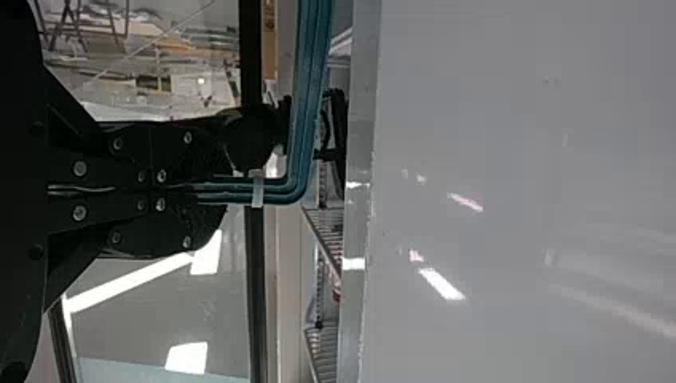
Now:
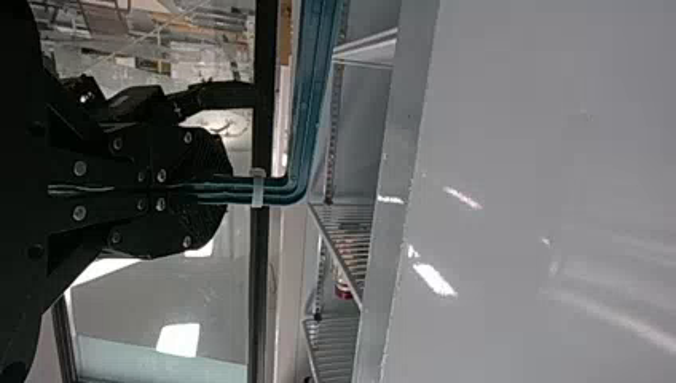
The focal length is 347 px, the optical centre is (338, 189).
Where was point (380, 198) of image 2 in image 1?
[348, 185]
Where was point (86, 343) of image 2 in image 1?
[88, 364]
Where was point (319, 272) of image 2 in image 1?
[318, 278]
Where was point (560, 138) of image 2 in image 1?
[522, 105]
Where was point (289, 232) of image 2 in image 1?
[285, 239]
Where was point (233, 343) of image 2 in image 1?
[237, 358]
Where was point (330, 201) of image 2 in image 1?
[324, 205]
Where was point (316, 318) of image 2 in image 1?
[317, 326]
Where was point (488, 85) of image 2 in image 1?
[442, 55]
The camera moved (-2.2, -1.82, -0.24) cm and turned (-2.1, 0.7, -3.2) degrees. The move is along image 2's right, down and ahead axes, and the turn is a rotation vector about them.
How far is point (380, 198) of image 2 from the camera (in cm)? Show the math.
In image 1: (348, 185)
Lens distortion: small
Corrected for the turn = (348, 185) rotated by (2.1, -0.7, 3.2) degrees = (344, 173)
Disparity in x = 344 - 380 = -36 px
Pixels from centre = 344 - 338 = 6 px
Depth = (focal length × move right - pixels from centre × move ahead) / disparity = (347 × (-2.2) - 6 × (-0.24)) / (-36) = (-763.4 - (-1.44)) / (-36) = -761.96 / (-36) = 21.2 cm
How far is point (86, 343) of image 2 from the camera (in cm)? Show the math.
In image 1: (88, 364)
Lens distortion: small
Corrected for the turn = (88, 364) rotated by (2.1, -0.7, 3.2) degrees = (77, 336)
Disparity in x = 77 - 86 = -9 px, too small to triangulate
Estimated depth ≈ 85.7 cm
